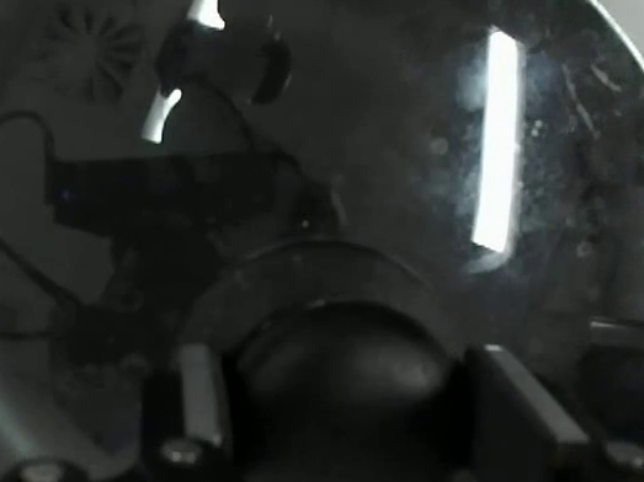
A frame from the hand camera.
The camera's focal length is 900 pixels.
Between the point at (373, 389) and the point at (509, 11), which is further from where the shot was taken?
The point at (509, 11)
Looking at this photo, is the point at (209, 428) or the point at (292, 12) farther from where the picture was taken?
The point at (292, 12)
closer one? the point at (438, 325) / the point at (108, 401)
The point at (438, 325)
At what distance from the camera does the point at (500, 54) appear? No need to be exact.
0.22 meters
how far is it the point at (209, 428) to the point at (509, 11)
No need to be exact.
0.13 meters
